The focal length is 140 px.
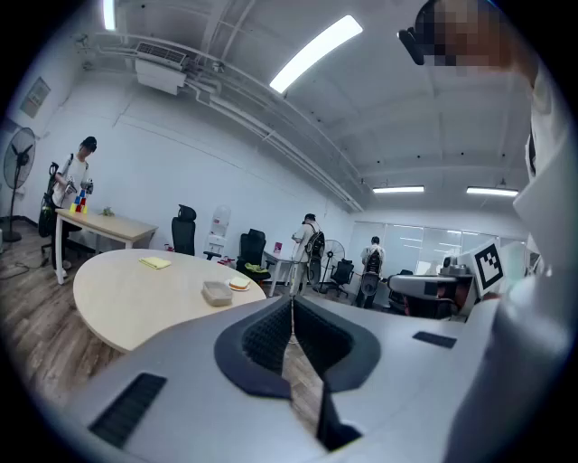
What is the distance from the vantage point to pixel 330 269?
3.928 metres

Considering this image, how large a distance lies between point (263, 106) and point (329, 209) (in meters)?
3.010

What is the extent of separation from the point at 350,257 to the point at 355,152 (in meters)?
3.156

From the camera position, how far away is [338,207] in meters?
4.150

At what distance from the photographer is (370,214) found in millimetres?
4130

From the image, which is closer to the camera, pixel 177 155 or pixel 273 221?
pixel 177 155

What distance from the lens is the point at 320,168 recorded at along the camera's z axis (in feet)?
8.781

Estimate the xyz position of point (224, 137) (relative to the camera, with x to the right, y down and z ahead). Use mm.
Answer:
(-1158, -1665, 2052)

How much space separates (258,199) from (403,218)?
13.291ft

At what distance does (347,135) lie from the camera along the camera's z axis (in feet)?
8.546

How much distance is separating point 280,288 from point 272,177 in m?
2.380

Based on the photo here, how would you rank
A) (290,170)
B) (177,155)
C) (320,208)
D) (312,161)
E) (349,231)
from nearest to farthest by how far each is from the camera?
1. (177,155)
2. (312,161)
3. (290,170)
4. (320,208)
5. (349,231)

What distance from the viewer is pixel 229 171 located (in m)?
2.190

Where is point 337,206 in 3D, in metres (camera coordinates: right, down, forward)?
(1.518, -0.744, 4.114)

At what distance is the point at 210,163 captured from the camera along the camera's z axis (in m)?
1.982

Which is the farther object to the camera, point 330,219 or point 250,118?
point 330,219

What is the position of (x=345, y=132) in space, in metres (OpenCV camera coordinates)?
(1.256, -2.175, 2.529)

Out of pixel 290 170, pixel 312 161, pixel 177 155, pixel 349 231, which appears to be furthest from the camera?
pixel 349 231

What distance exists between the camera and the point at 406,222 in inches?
128.36

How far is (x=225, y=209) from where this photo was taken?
2016 mm

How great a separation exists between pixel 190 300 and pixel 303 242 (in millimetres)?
1916

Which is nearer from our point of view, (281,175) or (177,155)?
(177,155)

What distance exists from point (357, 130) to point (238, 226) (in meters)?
3.154
